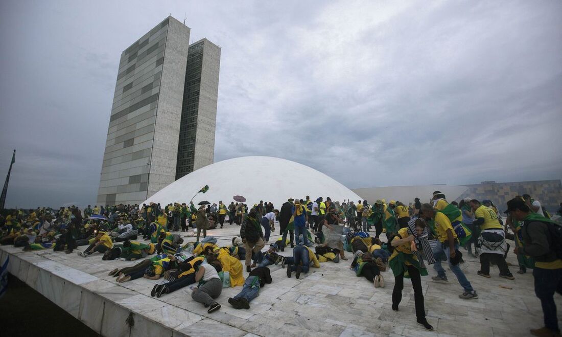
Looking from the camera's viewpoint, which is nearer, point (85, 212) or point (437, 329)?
point (437, 329)

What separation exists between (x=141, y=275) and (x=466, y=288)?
7.04m

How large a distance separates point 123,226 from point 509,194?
3274 centimetres

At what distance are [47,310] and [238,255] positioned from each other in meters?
8.10

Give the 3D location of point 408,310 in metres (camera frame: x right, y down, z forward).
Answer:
(2.08, 2.31, 3.70)

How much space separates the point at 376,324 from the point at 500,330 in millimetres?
1572

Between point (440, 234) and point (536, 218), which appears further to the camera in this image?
point (440, 234)

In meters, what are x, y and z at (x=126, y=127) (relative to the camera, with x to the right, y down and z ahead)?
(-32.83, -8.71, 48.47)

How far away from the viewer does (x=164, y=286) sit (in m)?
4.58

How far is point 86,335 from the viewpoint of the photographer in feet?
24.2

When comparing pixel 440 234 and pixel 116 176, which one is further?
pixel 116 176

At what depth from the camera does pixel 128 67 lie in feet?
175

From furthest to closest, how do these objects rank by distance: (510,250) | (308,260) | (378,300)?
(510,250) → (308,260) → (378,300)

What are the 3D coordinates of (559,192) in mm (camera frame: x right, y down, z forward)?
(17416, 1469, 14211)

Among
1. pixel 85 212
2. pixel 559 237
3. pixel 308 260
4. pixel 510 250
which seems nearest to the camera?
pixel 559 237

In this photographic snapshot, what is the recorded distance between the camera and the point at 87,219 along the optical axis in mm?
15656

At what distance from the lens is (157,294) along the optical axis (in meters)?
4.39

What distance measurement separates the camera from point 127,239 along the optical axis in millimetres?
11008

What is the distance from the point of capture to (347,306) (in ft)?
12.9

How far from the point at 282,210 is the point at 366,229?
8215mm

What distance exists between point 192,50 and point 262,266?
60.3 m

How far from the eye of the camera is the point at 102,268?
6.50m

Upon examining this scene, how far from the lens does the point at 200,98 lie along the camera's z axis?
49062 mm
